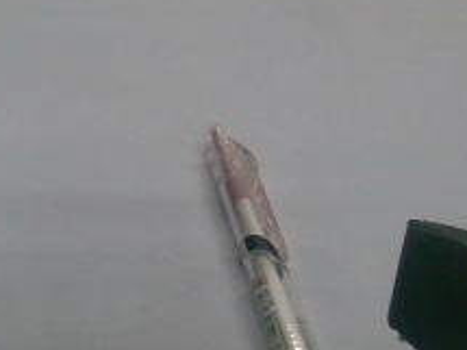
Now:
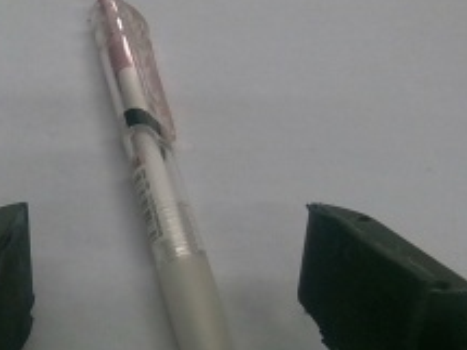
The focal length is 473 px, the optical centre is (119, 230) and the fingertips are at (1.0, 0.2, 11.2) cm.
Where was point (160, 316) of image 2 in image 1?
out of view
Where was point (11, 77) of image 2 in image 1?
[141, 202]
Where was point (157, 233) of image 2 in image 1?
[282, 346]
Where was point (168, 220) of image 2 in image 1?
[291, 335]
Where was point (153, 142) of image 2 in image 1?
[271, 264]
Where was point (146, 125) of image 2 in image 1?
[264, 249]
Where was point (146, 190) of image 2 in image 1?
[270, 307]
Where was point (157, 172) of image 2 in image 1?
[278, 292]
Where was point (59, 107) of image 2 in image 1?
[184, 229]
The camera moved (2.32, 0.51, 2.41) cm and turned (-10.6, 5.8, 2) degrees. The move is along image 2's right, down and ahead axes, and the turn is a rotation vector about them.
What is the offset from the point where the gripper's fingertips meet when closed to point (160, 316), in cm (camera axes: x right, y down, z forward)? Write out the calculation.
Same point in image 1: out of view, so can't triangulate
Depth by eye ≈ 11.4 cm
Right of the camera = (x − centre x) × depth ÷ focal length = (160 − 119) × 11.4 ÷ 473 = 1.0 cm
Down from the camera = (y − centre y) × depth ÷ focal length = (316 − 230) × 11.4 ÷ 473 = 2.1 cm
From the fingertips = (right, down, depth) − fingertips = (1.0, 2.1, 11.4) − (1.0, 0.2, 11.2) = (0.0, 1.9, 0.2) cm
Between the fingers? no
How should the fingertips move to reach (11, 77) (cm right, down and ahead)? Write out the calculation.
Same point in image 1: (141, 202)
Lens distortion: small
Without the rotation = (141, 202) rotated by (10.6, -5.8, -2) degrees = (90, 112)
Shift in x = 90 − 11 = 79 px
Pixels from centre = 90 − 119 = -29 px
Depth = (focal length × move right − pixels from centre × move ahead) ÷ shift = (473 × 2.32 − (-29) × 2.41) ÷ 79 = (1097.36 − (-69.89)) ÷ 79 = 1167.25 ÷ 79 = 14.8 cm
Right of the camera = (x − centre x) × depth ÷ focal length = (11 − 119) × 14.8 ÷ 473 = -3.4 cm
Down from the camera = (y − centre y) × depth ÷ focal length = (77 − 230) × 14.8 ÷ 473 = -4.8 cm
From the fingertips = (right, down, depth) − fingertips = (-3.4, -4.8, 14.8) − (1.0, 0.2, 11.2) = (-4.4, -5.0, 3.6) cm
Between the fingers? no
